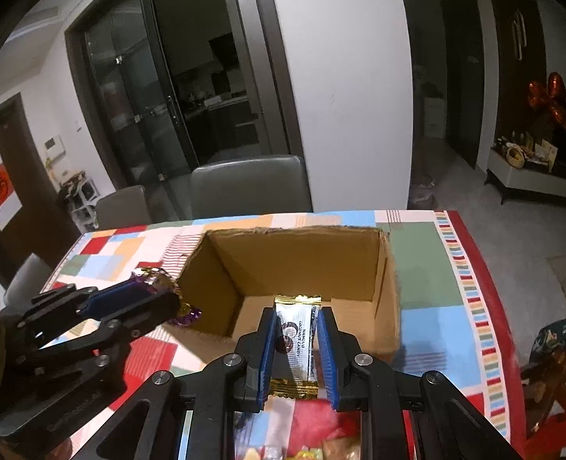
Of the two, point x=270, y=51 and point x=277, y=202, the farther is point x=270, y=51.
Of the two, point x=236, y=168 and point x=102, y=310, the farther is point x=236, y=168.
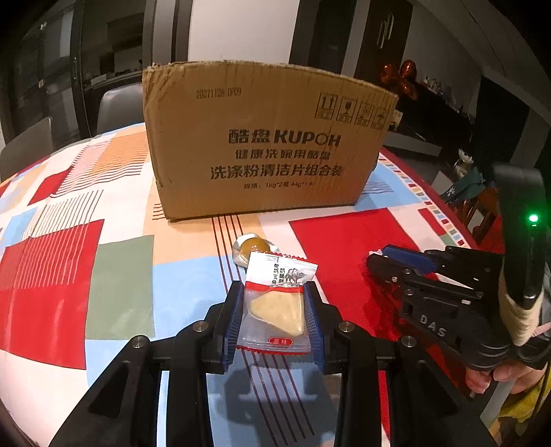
Of the two, point x=203, y=124 and point x=432, y=137, the farther is point x=432, y=137.
Of the two, point x=435, y=124 and point x=425, y=228, the farther is point x=435, y=124.
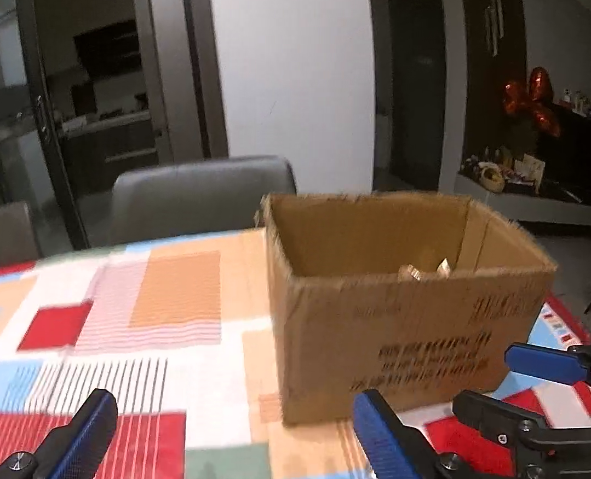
Of the two, point x=72, y=50 and point x=315, y=448, the farther is point x=72, y=50.
Of the two, point x=317, y=216 and point x=190, y=57, the farther is point x=190, y=57.
